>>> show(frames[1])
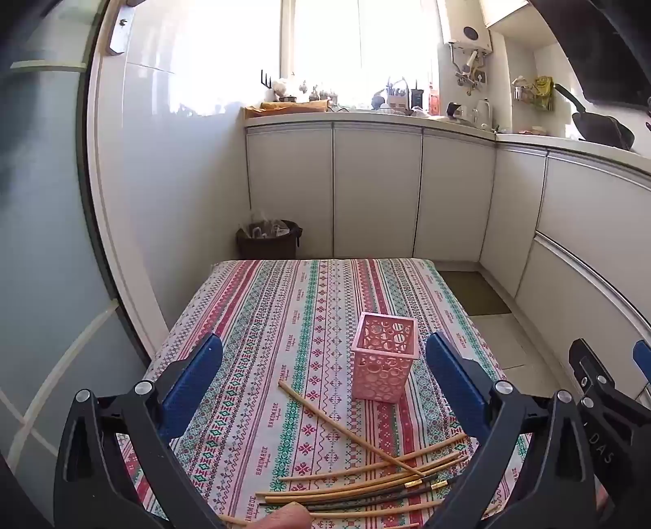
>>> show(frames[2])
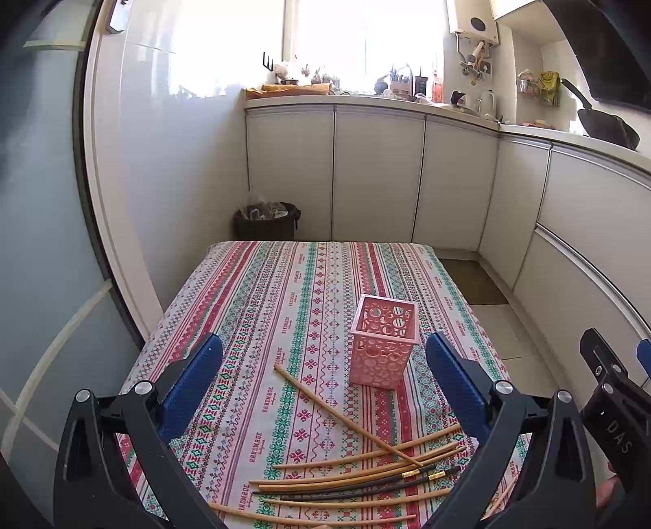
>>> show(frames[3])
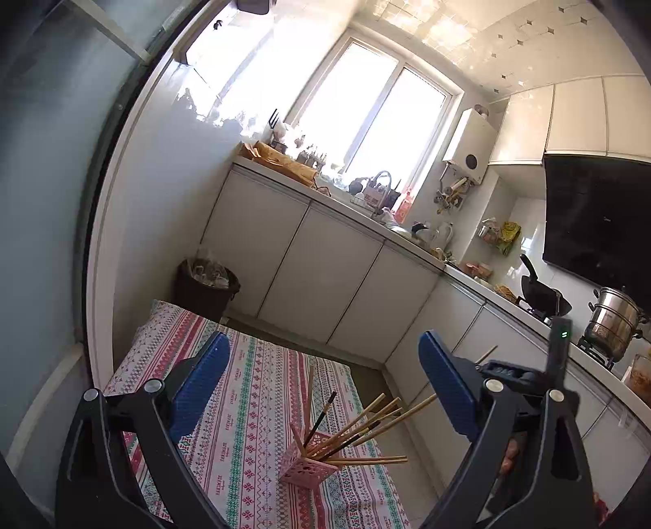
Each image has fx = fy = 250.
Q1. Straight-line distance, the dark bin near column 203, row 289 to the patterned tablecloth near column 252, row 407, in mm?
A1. Straight line: 556 mm.

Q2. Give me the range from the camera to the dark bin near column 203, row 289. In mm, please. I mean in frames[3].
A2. Estimated at 871 mm.

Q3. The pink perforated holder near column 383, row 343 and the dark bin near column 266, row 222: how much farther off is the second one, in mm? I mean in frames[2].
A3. Around 649 mm, I think.

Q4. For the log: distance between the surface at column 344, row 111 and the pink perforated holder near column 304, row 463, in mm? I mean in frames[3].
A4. Looks like 1959 mm.

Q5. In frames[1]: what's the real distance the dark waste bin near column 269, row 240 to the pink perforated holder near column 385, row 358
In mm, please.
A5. I'd say 752 mm.

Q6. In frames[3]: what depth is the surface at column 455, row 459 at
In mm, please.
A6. Looks like 655 mm.

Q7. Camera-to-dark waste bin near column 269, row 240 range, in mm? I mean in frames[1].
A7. Somewhere near 935 mm.

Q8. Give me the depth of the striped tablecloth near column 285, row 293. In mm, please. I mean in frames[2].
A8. The striped tablecloth near column 285, row 293 sits about 487 mm away.

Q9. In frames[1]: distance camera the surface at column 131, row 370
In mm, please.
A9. The camera is 302 mm from the surface at column 131, row 370.

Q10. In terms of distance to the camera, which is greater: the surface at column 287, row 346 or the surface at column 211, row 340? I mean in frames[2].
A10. That would be the surface at column 287, row 346.

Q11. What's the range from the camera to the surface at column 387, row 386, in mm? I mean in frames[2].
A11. The camera is 303 mm from the surface at column 387, row 386.

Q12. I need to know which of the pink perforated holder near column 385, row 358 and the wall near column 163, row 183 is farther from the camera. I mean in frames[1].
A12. The wall, I'd say.

